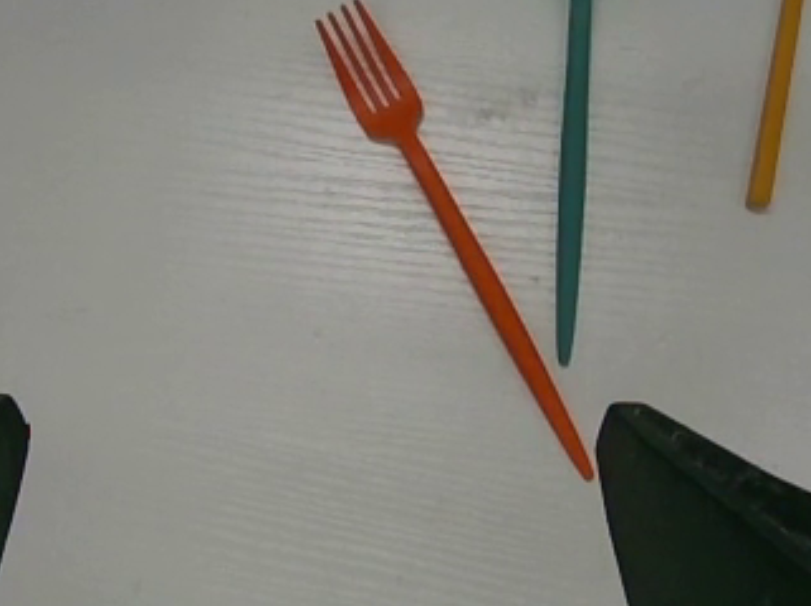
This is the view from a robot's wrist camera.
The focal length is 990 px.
Q1. If the gripper was sweeping rightward in the camera view to line up with the orange fork seen at x=471, y=256 and stopped now, which describes its error, overshot or stopped short?
A1. Stopped short.

Q2. A graduated filter darkens the photo progressively toward its top edge. Which of the orange fork seen at x=471, y=256 or the teal fork seen at x=572, y=119 gets darkened more?
A2. The teal fork.

